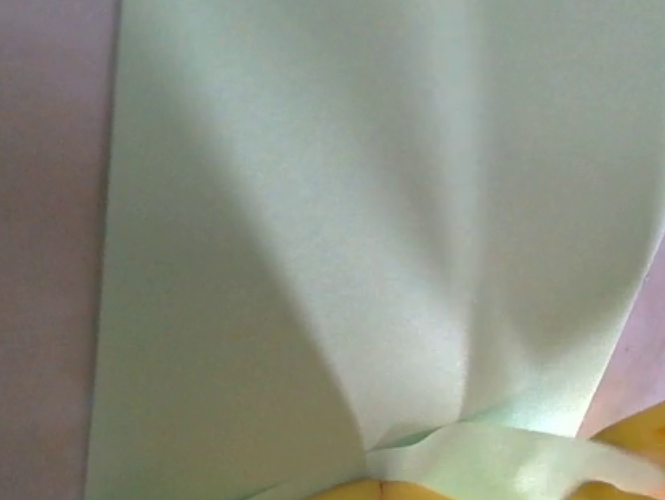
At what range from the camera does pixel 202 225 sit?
2.35 inches

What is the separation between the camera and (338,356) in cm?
7.7

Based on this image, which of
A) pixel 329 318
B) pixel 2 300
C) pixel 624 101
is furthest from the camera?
pixel 624 101

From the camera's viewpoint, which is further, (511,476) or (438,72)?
(511,476)

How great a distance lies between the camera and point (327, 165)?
0.066m

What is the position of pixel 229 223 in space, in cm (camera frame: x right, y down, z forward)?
(-1.0, -0.2, 6.1)

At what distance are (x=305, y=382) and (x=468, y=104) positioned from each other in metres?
0.038

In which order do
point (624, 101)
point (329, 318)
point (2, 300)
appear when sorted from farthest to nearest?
point (624, 101), point (329, 318), point (2, 300)

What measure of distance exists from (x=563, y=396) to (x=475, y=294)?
0.045 m

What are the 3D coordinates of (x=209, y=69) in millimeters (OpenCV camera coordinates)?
(-10, -15, 55)

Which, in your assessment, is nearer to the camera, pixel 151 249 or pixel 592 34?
pixel 151 249

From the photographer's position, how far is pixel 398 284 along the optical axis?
79mm

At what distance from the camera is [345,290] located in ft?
0.242

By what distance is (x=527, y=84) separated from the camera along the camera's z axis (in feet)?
0.264

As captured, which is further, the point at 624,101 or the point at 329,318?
the point at 624,101

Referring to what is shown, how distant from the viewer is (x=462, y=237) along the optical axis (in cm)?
8.3

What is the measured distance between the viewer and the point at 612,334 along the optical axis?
124mm

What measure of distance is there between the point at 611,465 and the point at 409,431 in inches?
1.50

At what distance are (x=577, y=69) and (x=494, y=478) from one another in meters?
0.070

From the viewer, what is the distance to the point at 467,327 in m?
0.091

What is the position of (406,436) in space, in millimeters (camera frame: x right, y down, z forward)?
(11, 28, 92)

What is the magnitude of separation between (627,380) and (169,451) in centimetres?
11.2
